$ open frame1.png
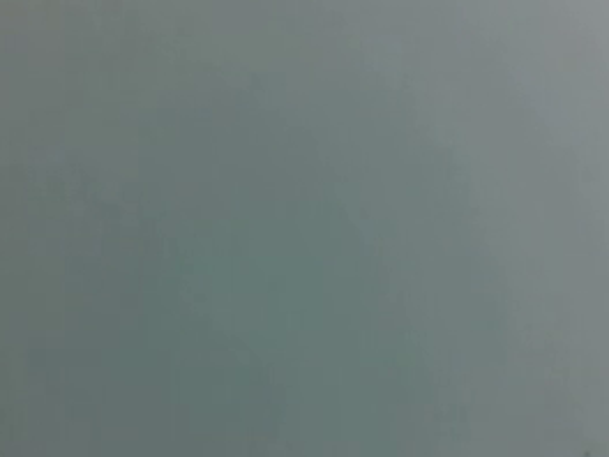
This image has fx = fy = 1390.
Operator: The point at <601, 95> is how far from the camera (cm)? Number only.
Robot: 50.8
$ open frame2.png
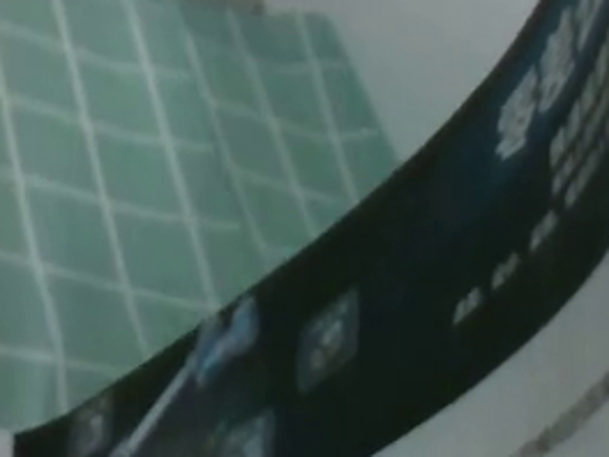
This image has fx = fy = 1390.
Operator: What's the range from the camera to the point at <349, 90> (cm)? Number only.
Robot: 69.5
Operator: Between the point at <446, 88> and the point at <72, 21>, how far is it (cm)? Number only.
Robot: 17.9
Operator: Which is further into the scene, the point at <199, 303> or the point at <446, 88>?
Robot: point at <446, 88>
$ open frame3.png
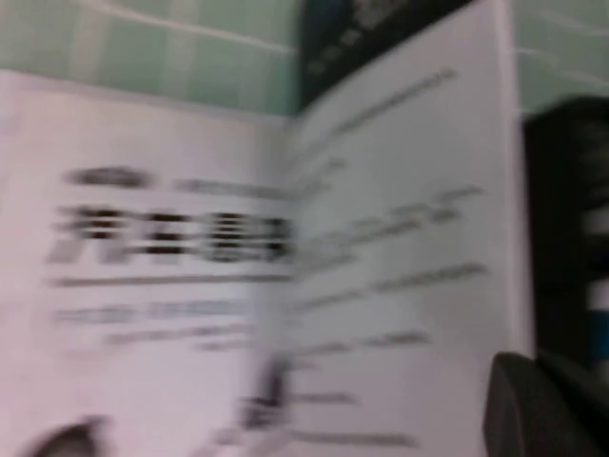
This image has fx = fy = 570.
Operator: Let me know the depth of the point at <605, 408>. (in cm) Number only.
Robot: 8.9
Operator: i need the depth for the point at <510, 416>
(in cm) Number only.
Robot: 9.7
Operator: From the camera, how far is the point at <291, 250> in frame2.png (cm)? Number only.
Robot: 59.2
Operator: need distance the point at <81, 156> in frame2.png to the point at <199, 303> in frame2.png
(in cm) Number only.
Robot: 7.6
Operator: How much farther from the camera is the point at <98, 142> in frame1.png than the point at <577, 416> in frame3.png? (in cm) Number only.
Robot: 41.8
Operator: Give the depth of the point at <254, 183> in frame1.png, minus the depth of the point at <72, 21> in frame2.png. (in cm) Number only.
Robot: -8.8
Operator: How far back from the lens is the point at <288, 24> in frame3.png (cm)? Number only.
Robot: 28.2
